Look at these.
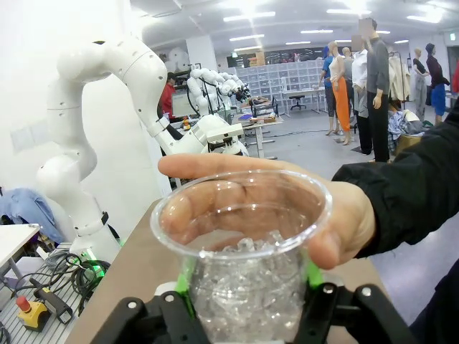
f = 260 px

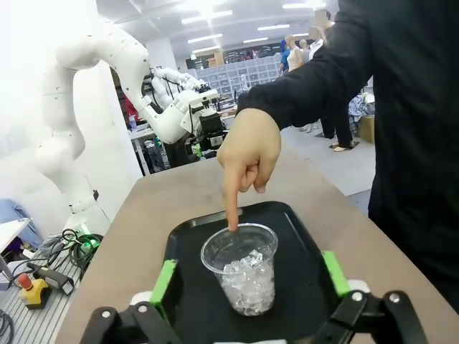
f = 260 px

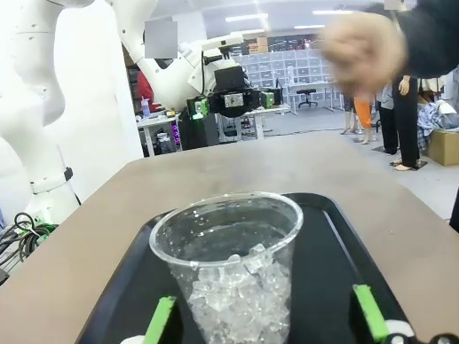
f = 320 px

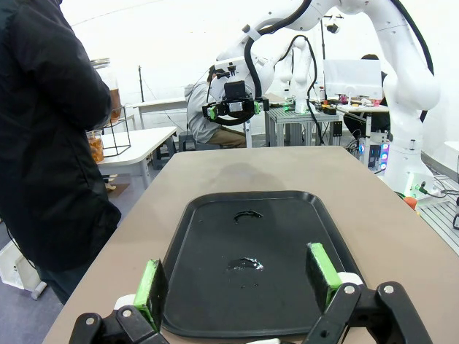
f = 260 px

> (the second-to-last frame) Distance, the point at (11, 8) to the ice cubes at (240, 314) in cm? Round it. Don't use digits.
Two hundred twenty centimetres.
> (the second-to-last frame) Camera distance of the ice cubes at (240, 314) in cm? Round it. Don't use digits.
Seventeen centimetres.
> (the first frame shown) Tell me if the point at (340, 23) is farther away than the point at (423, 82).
Yes.
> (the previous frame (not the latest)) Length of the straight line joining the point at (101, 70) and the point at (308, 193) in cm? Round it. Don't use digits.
One hundred fifty-four centimetres.
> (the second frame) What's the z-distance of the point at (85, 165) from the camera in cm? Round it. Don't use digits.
One hundred seventy-two centimetres.
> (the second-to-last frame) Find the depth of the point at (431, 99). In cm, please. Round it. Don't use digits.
Three hundred fifty-three centimetres.
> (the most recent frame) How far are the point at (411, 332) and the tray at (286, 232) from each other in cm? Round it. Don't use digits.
Thirty-seven centimetres.
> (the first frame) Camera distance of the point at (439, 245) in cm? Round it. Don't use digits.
One hundred thirty-seven centimetres.
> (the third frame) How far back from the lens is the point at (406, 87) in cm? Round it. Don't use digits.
Two hundred forty-nine centimetres.
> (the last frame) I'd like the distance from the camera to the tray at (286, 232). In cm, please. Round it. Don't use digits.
Forty-three centimetres.
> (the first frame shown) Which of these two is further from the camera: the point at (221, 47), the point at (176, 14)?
The point at (221, 47).
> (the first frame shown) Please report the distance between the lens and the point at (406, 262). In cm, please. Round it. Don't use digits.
One hundred thirty-seven centimetres.
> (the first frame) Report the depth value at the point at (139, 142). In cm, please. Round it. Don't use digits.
One hundred sixty-seven centimetres.
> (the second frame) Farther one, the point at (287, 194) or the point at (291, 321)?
The point at (287, 194).
